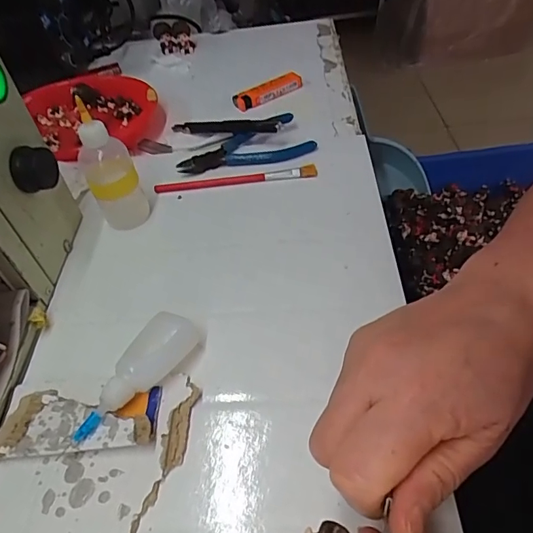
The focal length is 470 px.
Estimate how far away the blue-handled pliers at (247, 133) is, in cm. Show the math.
Edges: (178, 162), (315, 149)
Physical size across the line of sight ≈ 13.3 cm
Apparent size = √((315 - 178)² + (162 - 149)²) = 138 px
Distance = focal length × physical size / apparent size = 470 × 13.3 / 138 = 45.3 cm
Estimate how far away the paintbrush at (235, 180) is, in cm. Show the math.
Edges: (154, 192), (317, 169)
Physical size across the line of sight ≈ 14.7 cm
Apparent size = √((317 - 154)² + (192 - 169)²) = 165 px
Distance = focal length × physical size / apparent size = 470 × 14.7 / 165 = 41.9 cm
